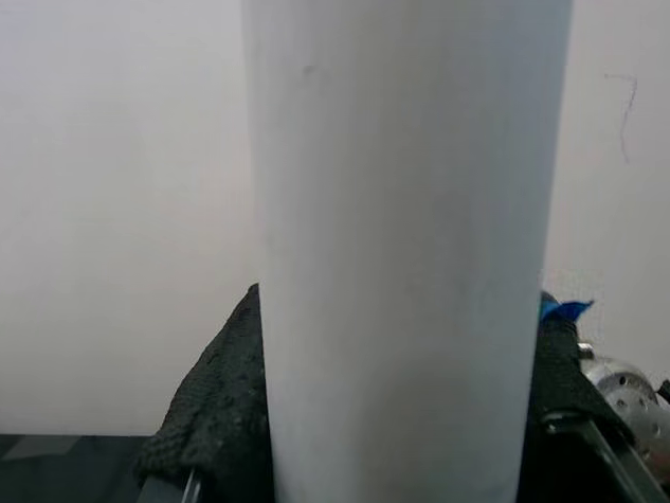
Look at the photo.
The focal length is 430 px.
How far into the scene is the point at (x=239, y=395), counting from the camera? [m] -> 0.060
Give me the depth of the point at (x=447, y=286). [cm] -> 5.5
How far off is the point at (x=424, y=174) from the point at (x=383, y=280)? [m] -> 0.014
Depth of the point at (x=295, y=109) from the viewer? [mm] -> 53
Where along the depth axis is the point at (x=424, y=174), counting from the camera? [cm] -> 5.1
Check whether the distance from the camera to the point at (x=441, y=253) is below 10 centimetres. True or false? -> true
